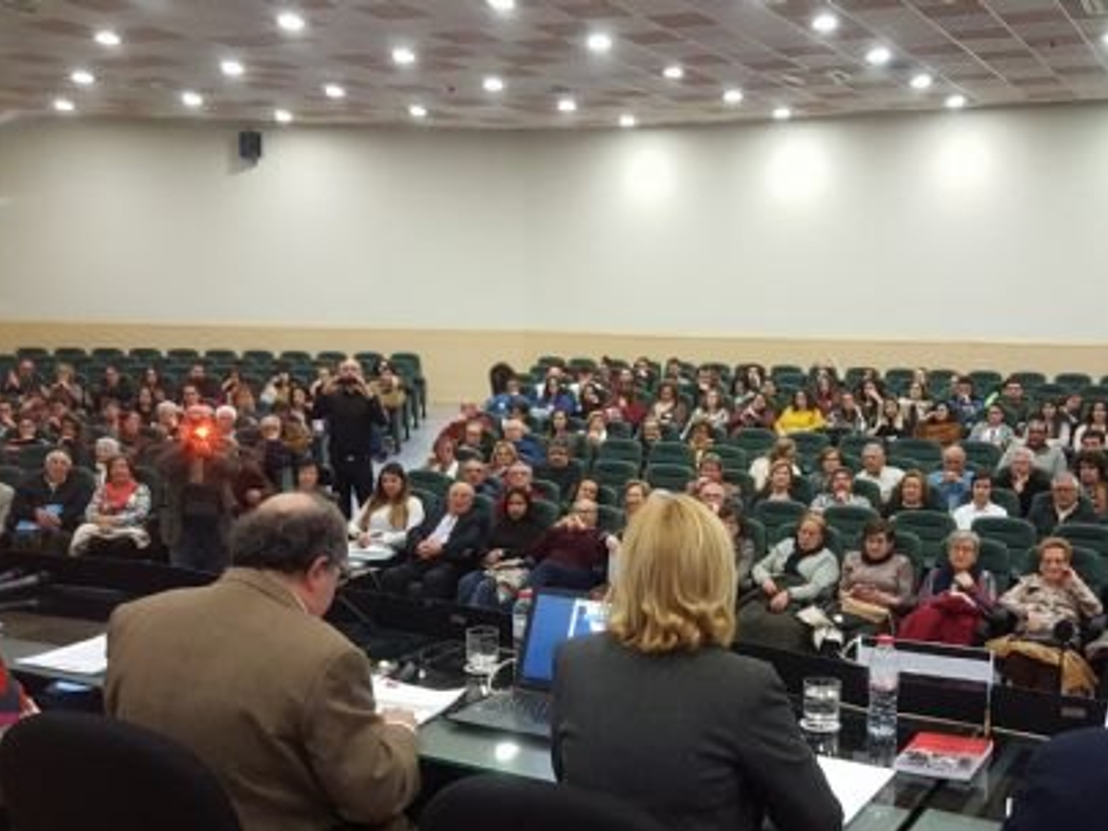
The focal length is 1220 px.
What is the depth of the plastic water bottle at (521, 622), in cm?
362.1
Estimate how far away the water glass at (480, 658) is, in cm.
345.5
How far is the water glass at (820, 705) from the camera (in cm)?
303.7
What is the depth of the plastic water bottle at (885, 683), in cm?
304.5
